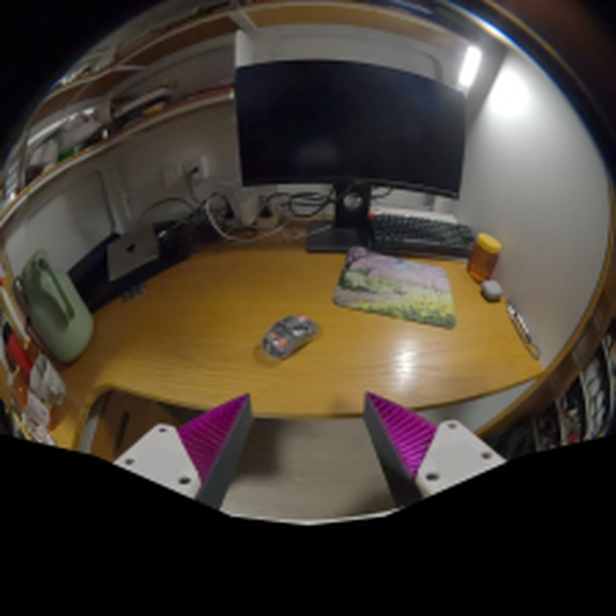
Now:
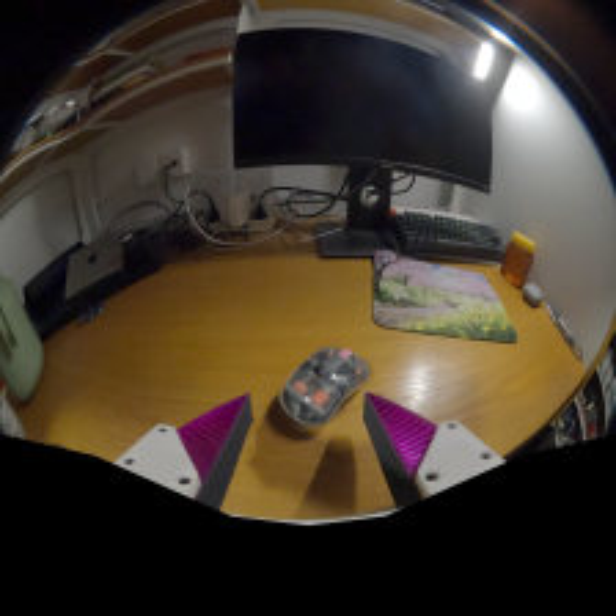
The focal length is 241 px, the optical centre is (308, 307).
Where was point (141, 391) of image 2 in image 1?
[178, 340]
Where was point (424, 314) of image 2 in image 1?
[372, 298]
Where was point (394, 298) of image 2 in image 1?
[353, 285]
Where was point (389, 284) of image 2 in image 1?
[353, 274]
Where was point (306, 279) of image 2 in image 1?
[293, 269]
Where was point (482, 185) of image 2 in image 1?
[451, 192]
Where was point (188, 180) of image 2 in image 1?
[208, 183]
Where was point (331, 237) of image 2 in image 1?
[321, 234]
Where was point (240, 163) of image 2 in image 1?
[246, 182]
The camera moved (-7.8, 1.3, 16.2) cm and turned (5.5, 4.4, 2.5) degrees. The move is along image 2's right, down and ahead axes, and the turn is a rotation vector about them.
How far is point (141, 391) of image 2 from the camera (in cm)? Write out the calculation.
Match in image 1: (178, 340)
Lens distortion: too large to triangulate
Estimated depth ≈ 21.8 cm
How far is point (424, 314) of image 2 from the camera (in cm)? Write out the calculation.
Match in image 1: (372, 298)
Lens distortion: too large to triangulate
Estimated depth ≈ 32.8 cm
